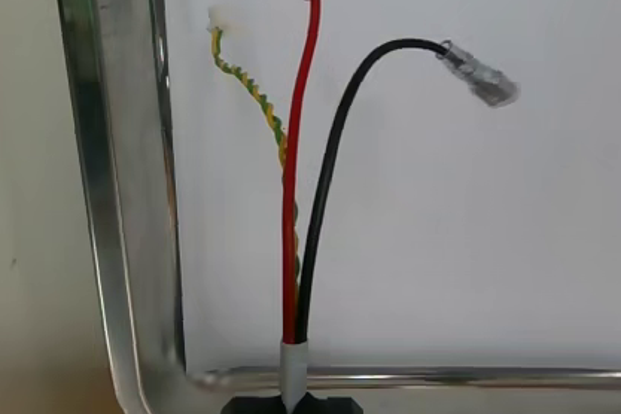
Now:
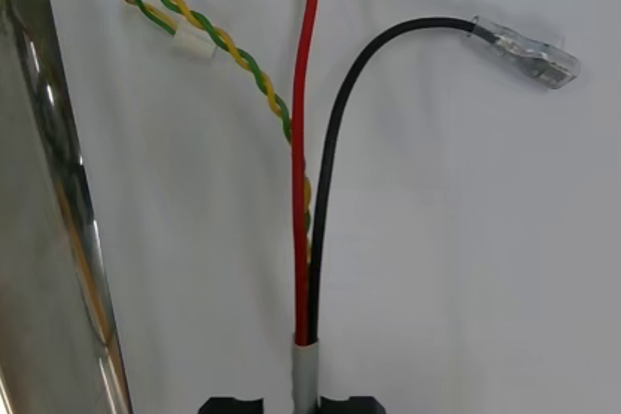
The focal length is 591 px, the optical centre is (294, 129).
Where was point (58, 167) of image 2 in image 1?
[158, 83]
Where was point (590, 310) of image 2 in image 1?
[481, 199]
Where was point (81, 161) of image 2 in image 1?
[170, 82]
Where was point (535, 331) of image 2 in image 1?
[447, 212]
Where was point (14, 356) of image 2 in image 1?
[126, 193]
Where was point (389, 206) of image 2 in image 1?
[358, 121]
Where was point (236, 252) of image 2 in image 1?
[261, 147]
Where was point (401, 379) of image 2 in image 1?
[361, 243]
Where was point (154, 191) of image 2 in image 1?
[213, 104]
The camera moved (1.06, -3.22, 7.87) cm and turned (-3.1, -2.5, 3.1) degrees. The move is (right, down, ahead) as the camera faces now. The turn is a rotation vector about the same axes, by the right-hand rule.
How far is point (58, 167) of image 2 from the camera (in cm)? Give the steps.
In image 1: (158, 83)
Lens distortion: small
Corrected for the turn = (158, 83) rotated by (3.1, 2.5, -3.1) degrees = (181, 58)
Disparity in x = 181 - 58 = 123 px
Pixels from centre = 181 - 294 = -113 px
Depth = (focal length × move right - pixels from centre × move ahead) / disparity = (591 × 1.06 - (-113) × 7.87) / 123 = (626.46 - (-889.31)) / 123 = 1515.77 / 123 = 12.3 cm
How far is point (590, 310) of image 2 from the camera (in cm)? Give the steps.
In image 1: (481, 199)
Lens distortion: small
Corrected for the turn = (481, 199) rotated by (3.1, 2.5, -3.1) degrees = (512, 157)
Disparity in y = 157 - 310 = -153 px
Pixels from centre = 157 - 129 = 28 px
Depth = (focal length × move down - pixels from centre × move ahead) / disparity = (591 × (-3.22) - 28 × 7.87) / (-153) = (-1903.02 - 220.36) / (-153) = -2123.38 / (-153) = 13.9 cm
